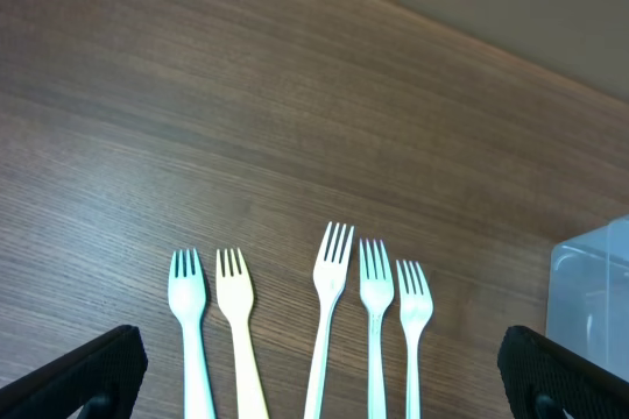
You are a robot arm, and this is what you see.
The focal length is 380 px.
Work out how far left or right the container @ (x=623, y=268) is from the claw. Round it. Estimate: 22 centimetres right.
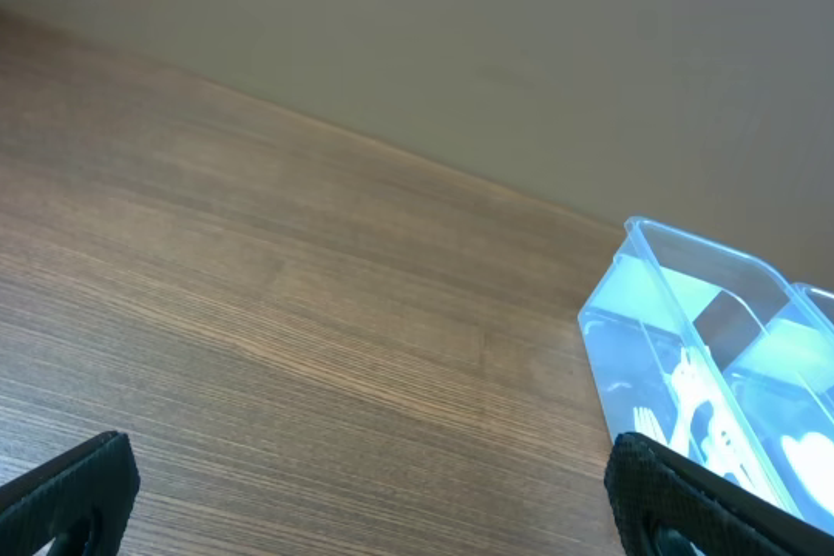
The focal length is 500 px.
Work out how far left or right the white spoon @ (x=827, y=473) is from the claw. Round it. Estimate: 32 centimetres right.
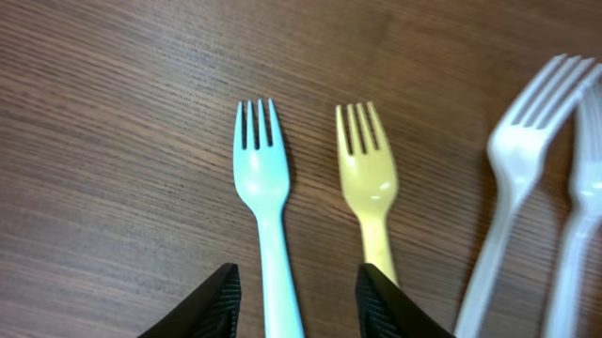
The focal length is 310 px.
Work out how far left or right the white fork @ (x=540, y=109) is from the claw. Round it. Estimate: 12 centimetres right.
